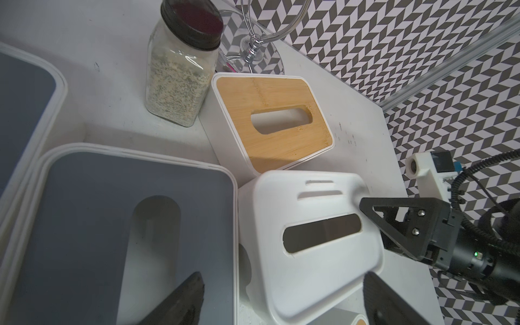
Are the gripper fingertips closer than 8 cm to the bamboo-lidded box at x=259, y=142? no
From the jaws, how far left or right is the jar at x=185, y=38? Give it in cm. I'd say 6.5 cm left.
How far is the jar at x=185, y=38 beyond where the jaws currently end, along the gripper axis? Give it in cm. I'd say 10.3 cm.
